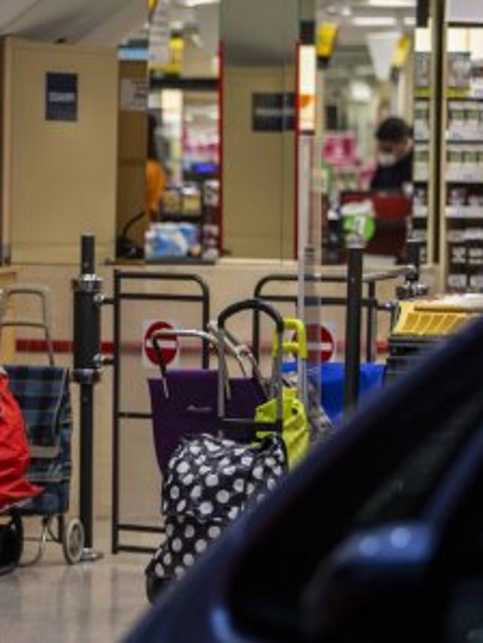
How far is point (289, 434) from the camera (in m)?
13.49
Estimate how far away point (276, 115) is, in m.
26.43
